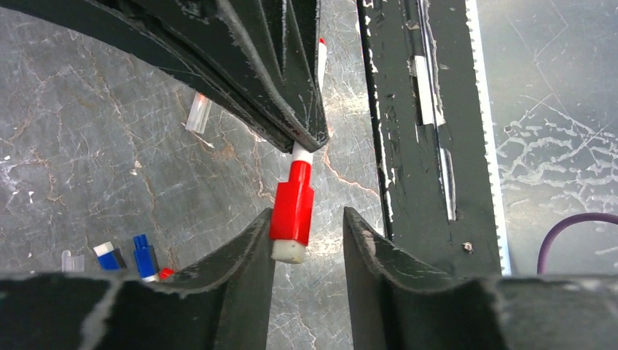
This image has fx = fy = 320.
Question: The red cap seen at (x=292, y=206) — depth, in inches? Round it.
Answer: 5 in

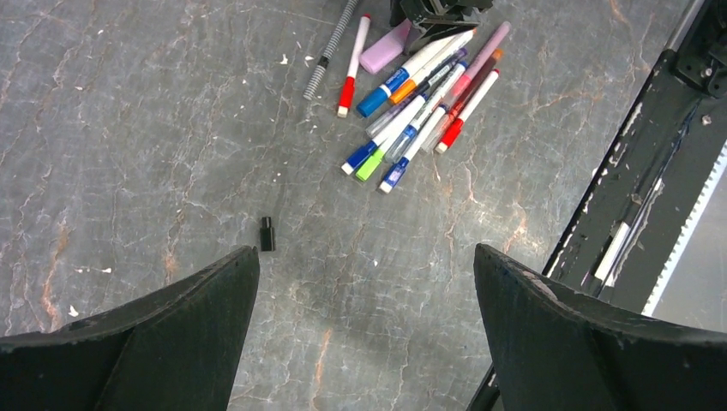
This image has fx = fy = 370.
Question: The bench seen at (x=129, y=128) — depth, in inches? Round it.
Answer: 14 in

